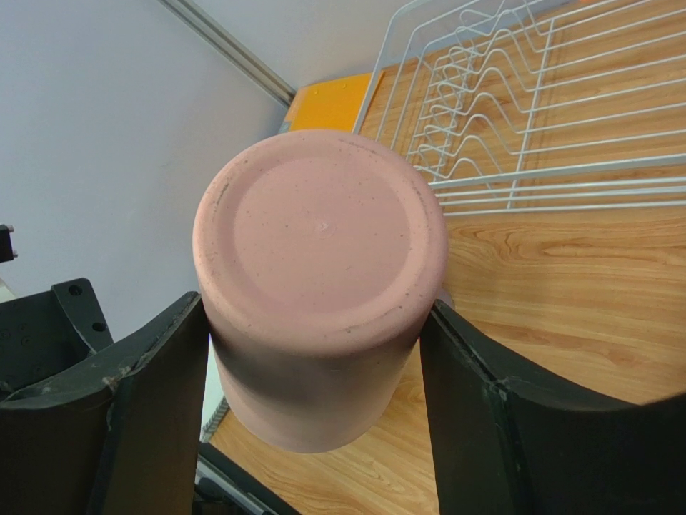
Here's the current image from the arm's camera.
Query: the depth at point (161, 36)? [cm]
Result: 82.8
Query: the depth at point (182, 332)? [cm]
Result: 11.0
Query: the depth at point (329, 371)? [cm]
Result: 10.5
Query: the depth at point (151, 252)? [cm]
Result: 83.9
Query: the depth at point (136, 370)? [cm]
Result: 8.4
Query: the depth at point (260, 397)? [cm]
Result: 12.7
